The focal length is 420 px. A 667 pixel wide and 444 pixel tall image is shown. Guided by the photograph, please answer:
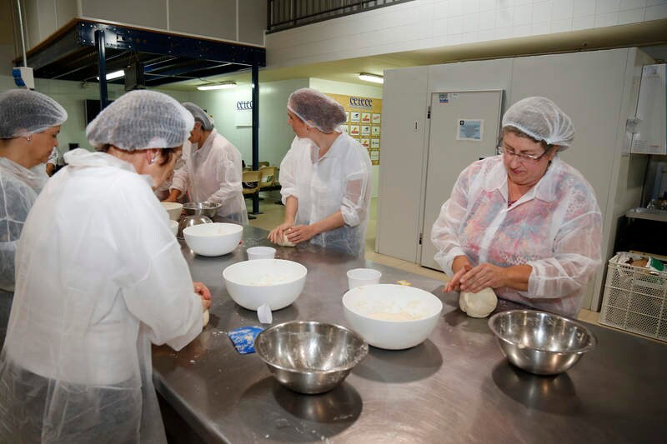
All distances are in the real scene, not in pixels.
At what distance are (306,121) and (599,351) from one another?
1748mm

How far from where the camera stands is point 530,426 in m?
0.92

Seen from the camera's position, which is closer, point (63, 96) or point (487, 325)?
point (487, 325)

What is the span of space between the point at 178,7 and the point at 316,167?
14.0 ft

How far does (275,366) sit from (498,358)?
2.12ft

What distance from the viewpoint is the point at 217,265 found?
196cm

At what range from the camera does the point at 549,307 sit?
1.59 meters

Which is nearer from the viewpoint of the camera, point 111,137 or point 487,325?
point 111,137

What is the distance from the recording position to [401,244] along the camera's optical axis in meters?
4.89

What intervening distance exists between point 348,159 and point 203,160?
136 centimetres

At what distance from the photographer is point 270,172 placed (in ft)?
24.2

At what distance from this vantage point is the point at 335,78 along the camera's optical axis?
745cm

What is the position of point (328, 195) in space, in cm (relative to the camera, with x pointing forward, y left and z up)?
(248, 3, 16)

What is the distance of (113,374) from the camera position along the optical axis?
42.1 inches

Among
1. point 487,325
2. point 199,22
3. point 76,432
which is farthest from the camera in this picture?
point 199,22

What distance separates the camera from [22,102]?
192 centimetres

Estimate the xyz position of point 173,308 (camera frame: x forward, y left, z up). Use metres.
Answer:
(1.03, 0.39, -0.21)

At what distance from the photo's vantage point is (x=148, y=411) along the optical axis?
1160mm

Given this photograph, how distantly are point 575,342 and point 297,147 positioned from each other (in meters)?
1.94

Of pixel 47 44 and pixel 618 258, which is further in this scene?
pixel 47 44

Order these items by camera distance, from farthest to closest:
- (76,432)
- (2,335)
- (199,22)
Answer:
(199,22) > (2,335) > (76,432)

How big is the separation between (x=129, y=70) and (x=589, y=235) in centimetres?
520

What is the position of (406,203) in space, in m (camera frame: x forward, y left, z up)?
(4.78, -0.83, 0.21)
